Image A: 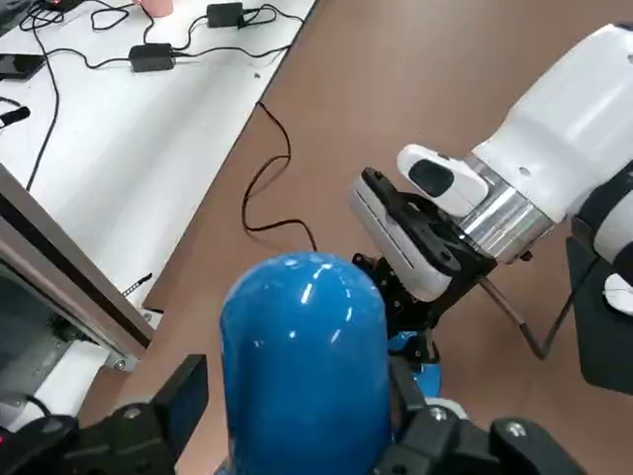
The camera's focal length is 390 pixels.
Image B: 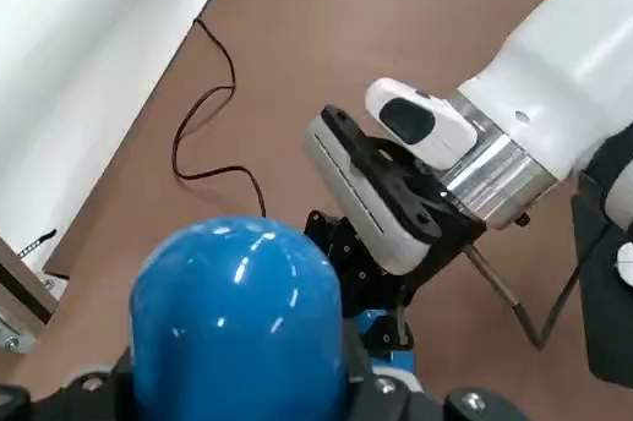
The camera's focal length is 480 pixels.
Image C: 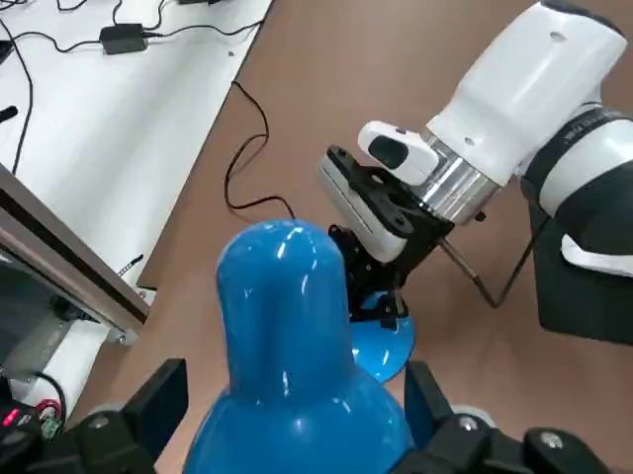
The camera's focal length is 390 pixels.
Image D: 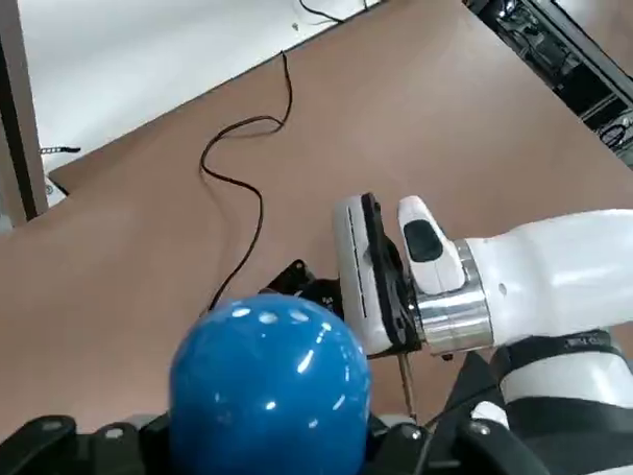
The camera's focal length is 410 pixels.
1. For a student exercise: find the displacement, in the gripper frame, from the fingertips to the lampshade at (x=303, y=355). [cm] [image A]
0.4 right, 2.3 up, 4.1 back
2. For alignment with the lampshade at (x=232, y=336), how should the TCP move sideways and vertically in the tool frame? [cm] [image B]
0.0 left, 2.6 up
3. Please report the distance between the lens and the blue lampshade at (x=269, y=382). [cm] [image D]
10.0
